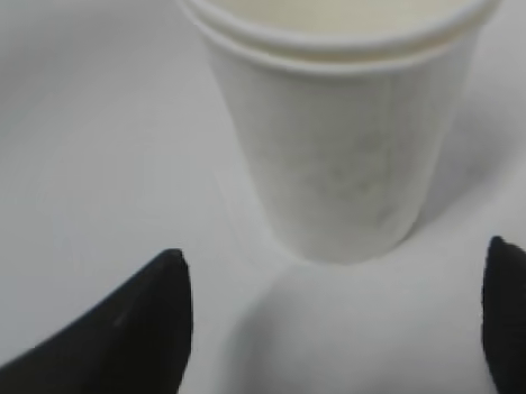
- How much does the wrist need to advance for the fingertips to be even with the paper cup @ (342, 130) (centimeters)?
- approximately 1.3 centimeters
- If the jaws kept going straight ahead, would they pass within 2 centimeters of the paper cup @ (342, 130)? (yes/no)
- no
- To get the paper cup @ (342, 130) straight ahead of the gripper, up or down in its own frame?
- up
